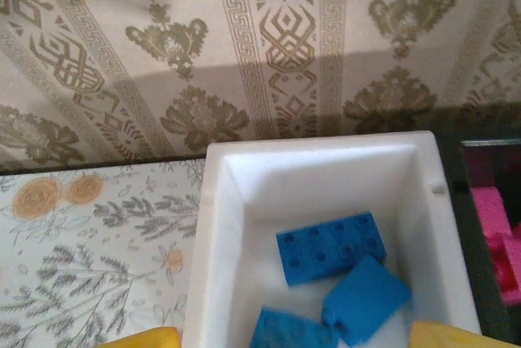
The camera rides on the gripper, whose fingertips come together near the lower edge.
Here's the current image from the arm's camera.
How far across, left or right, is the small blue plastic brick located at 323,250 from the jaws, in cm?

right by 1.9 cm

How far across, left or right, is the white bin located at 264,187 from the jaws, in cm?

left by 1.7 cm

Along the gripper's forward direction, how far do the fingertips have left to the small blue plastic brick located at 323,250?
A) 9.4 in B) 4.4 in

B

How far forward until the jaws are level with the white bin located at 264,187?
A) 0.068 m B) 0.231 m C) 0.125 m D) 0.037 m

C

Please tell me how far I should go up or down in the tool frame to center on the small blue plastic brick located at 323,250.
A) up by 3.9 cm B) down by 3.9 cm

B

